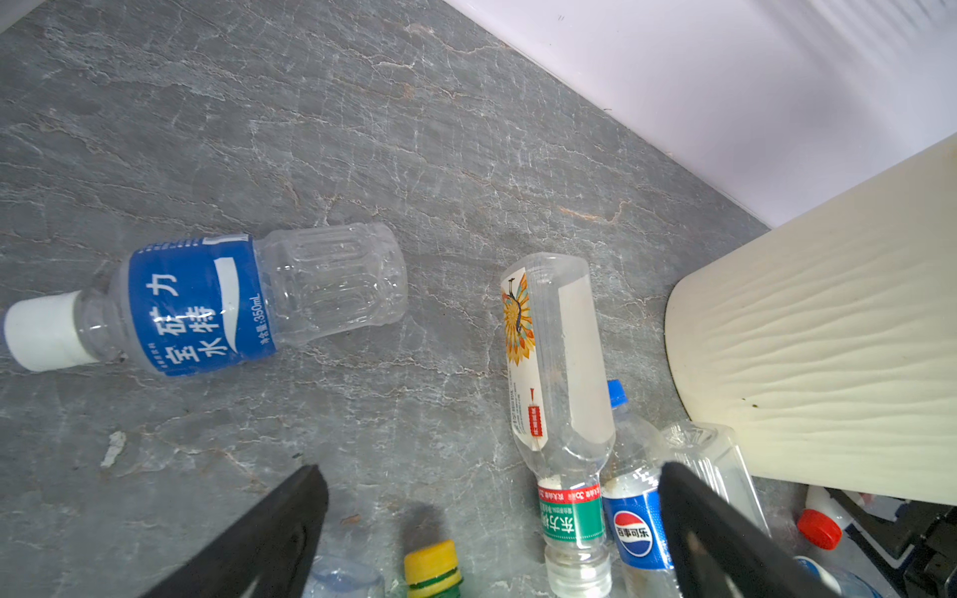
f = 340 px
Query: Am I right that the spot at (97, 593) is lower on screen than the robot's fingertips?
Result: yes
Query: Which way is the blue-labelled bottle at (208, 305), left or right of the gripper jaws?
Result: left
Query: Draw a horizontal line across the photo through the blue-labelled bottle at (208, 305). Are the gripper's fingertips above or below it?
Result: below
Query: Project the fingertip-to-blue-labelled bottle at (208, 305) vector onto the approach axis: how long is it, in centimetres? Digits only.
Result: 7.6
